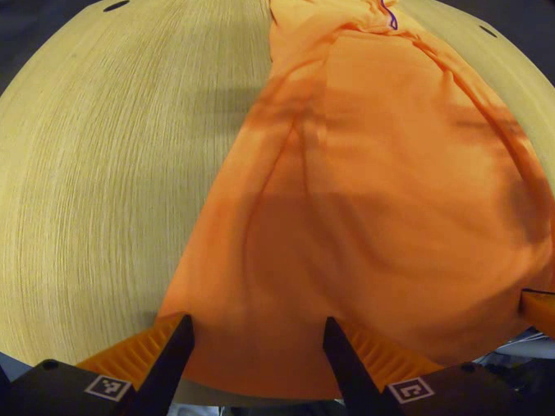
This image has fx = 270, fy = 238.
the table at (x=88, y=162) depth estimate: 0.169 m
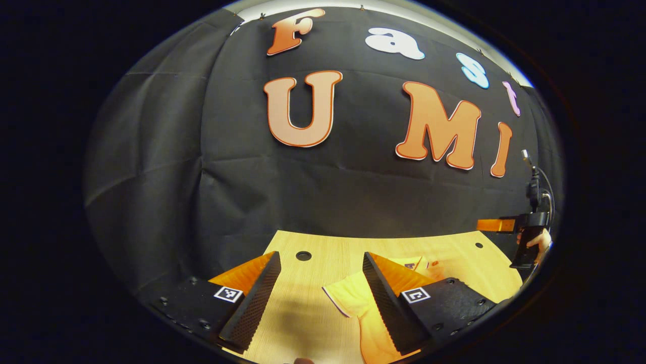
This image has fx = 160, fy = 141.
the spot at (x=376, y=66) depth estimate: 0.391 m
